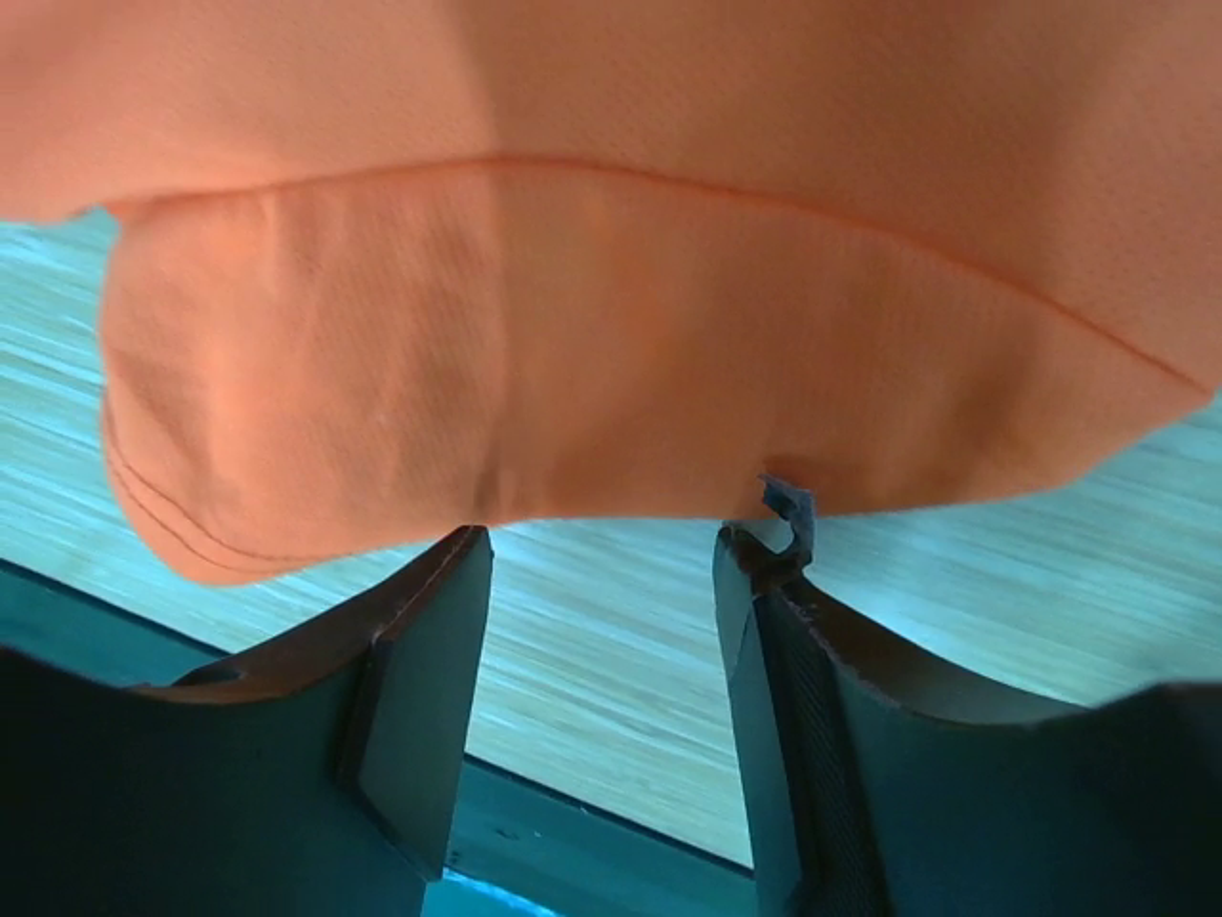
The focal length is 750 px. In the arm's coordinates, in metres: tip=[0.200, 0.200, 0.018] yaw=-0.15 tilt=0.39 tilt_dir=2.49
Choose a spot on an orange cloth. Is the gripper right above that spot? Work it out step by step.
Orange cloth: at (489, 262)
Going straight down, the gripper lands at: (617, 514)
Gap right in the picture ≈ -0.020 m
Gap up in the picture ≈ 0.056 m
Picture right, in the arm's axes = (cos(yaw), sin(yaw)) = (cos(-0.15), sin(-0.15)) = (0.989, -0.149)
Picture up, in the arm's axes = (-sin(yaw), cos(yaw)) = (0.149, 0.989)
Move = gap right × picture right + gap up × picture up = -0.020 × (0.989, -0.149) + 0.056 × (0.149, 0.989) = (-0.011, 0.058) m
Goal = tip + move = (0.200, 0.200) + (-0.011, 0.058) = (0.189, 0.258) m
Distance to move = √((-0.011)² + 0.058²) = 0.059 m
Lined up (within 0.02 m)? 0.059 ≥ 0.02, so no
